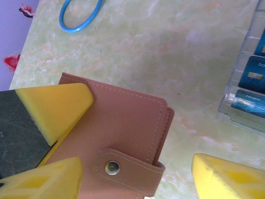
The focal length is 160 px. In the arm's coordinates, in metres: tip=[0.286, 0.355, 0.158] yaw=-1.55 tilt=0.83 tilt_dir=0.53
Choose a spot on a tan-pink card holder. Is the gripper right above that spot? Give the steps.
Tan-pink card holder: pixel (124, 124)
Where the gripper would land: (146, 160)
Error right in the image ~ -0.010 m
Error up in the image ~ 0.023 m
Image right, in the arm's axes = (cos(yaw), sin(yaw)) = (cos(-1.55), sin(-1.55)) = (0.021, -1.000)
Image up, in the arm's axes = (-sin(yaw), cos(yaw)) = (1.000, 0.021)
Move = error right * image right + error up * image up = -0.010 * (0.021, -1.000) + 0.023 * (1.000, 0.021) = (0.023, 0.010) m
New position = tip + move = (0.286, 0.355) + (0.023, 0.010) = (0.309, 0.365) m
Distance to move = sqrt(0.023**2 + 0.010**2) = 0.025 m
Lined up (within 0.02 m)? 0.025 >= 0.02, so no
